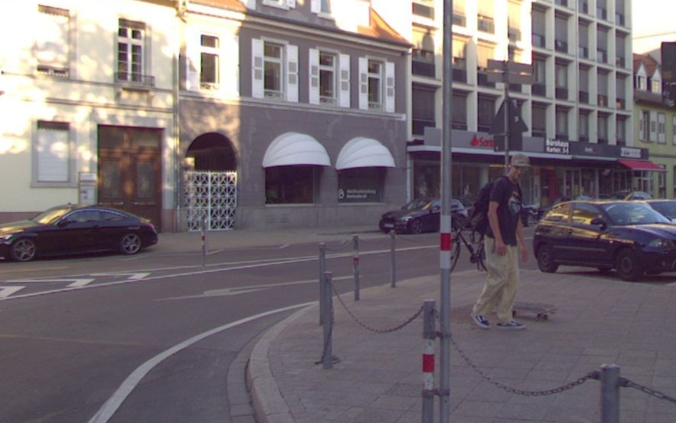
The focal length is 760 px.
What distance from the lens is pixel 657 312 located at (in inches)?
327

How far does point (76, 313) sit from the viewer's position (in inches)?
431

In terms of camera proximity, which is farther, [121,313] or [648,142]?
[648,142]

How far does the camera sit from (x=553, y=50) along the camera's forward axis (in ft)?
149

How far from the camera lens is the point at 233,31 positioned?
29.5 metres

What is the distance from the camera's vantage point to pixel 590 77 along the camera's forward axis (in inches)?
1933

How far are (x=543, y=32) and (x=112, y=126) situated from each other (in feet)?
94.2

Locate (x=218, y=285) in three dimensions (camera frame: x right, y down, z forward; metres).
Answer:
(-2.15, 1.29, 14.16)

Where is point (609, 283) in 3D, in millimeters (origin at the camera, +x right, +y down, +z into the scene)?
(4420, 1122, 12162)

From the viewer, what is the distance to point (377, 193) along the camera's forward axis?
3538cm

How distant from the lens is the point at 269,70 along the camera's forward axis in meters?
33.5

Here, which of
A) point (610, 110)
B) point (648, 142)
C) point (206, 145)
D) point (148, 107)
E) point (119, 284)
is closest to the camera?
point (119, 284)

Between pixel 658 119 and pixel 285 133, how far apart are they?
35336 mm

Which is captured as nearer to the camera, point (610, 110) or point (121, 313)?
point (121, 313)

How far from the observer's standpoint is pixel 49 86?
24.9 meters

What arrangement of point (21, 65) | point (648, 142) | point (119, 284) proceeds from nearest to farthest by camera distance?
point (119, 284), point (21, 65), point (648, 142)

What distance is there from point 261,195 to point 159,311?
19.5 m

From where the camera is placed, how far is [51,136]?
82.5ft

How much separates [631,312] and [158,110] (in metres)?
21.9

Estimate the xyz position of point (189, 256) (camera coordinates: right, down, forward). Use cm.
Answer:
(-432, 124, 2288)

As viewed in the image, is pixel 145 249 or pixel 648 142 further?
pixel 648 142

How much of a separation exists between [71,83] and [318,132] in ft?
35.1

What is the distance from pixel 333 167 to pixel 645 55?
44.5m
